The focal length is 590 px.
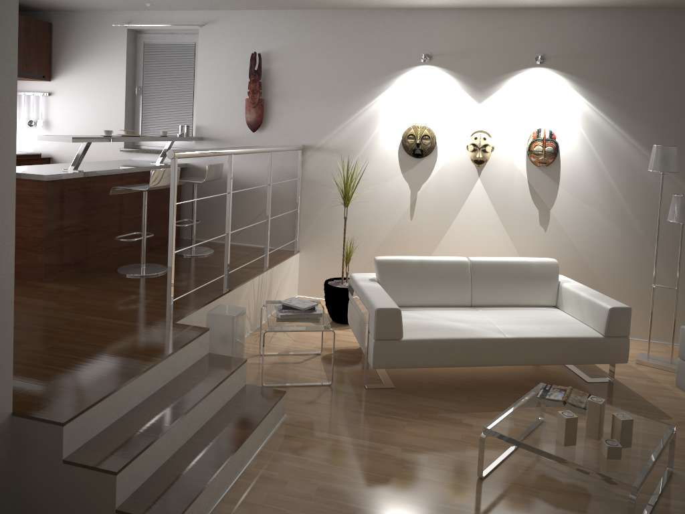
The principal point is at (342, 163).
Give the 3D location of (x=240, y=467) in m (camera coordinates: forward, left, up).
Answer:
(2.81, 0.49, -1.46)

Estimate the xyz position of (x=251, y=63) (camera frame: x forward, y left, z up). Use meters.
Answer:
(5.75, 0.89, 0.97)

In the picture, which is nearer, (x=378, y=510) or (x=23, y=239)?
(x=378, y=510)

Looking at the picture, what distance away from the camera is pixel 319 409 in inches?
137

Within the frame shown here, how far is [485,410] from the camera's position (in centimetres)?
358

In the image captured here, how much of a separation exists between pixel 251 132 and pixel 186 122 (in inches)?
32.7

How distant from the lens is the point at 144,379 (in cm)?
287

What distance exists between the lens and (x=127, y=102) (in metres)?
6.26

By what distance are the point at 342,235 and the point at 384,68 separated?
5.38 feet

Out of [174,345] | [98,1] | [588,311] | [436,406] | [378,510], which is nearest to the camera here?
[378,510]

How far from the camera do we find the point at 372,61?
18.0 feet

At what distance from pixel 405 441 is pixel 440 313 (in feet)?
3.70

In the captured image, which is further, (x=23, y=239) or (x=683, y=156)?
(x=683, y=156)

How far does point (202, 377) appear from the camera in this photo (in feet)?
10.4

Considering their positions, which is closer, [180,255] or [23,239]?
[23,239]

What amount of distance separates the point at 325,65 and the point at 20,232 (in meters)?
2.94

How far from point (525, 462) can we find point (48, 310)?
293cm

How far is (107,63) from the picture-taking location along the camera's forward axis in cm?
626

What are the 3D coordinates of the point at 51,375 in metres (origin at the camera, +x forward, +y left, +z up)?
(2.75, 1.36, -1.00)

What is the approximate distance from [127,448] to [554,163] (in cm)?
400

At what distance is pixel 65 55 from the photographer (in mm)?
6394

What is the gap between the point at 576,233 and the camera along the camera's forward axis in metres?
5.08

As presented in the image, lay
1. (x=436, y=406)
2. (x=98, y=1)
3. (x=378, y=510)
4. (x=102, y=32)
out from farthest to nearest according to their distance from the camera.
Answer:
1. (x=102, y=32)
2. (x=98, y=1)
3. (x=436, y=406)
4. (x=378, y=510)
